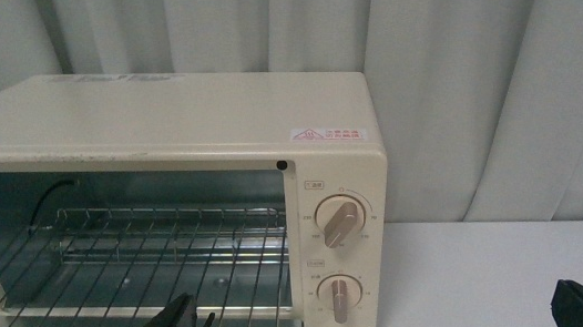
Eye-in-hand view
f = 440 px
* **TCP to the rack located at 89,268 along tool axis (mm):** 274
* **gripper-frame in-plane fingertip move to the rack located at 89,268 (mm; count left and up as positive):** [246, -218]
